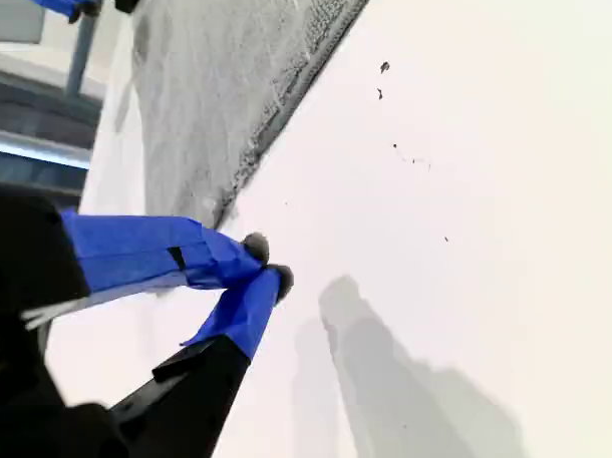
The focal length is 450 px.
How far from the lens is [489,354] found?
3.97 inches

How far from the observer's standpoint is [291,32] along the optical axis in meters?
0.20

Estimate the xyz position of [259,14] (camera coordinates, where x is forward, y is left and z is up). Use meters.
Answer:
(0.228, 0.023, 0.108)

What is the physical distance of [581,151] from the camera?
0.09 m

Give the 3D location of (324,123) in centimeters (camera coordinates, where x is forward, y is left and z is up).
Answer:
(17.0, -0.7, 3.9)

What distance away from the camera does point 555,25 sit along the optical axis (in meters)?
0.10

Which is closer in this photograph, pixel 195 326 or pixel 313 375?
pixel 313 375

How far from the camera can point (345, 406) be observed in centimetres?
13.7

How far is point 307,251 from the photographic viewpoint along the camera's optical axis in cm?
16.7

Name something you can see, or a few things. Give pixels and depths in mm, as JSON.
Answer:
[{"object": "towel", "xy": [213, 88], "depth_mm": 274}]

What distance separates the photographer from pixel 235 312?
4.55 inches

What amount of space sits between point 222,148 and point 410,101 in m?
0.14

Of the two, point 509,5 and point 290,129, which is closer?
point 509,5

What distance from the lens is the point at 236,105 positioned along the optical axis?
0.24 m

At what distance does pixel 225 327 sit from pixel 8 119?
233.7 cm

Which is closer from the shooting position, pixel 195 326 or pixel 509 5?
pixel 509 5

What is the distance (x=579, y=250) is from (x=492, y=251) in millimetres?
18

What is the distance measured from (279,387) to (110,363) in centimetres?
28.1
